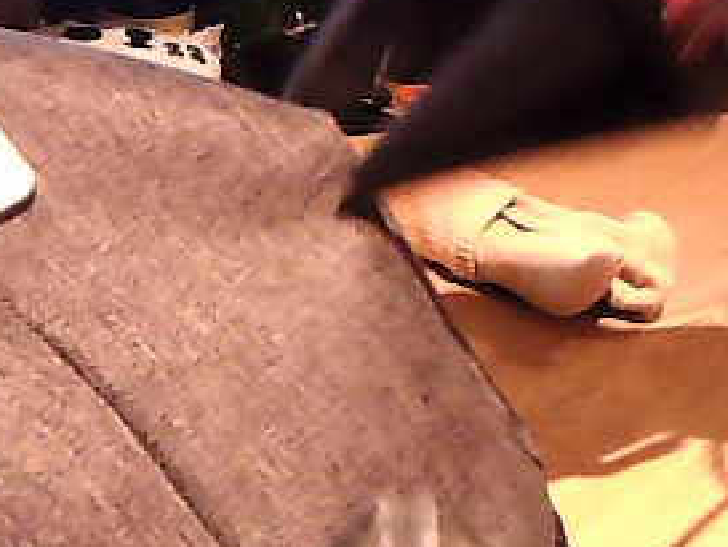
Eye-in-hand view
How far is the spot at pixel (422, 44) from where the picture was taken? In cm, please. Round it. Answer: 34cm
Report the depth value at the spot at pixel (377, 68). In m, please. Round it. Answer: 0.34m
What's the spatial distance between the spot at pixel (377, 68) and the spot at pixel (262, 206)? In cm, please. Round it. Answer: 8cm
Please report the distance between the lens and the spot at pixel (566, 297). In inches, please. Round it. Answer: 24in
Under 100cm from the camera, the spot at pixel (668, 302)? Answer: Yep
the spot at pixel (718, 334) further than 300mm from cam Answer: Yep
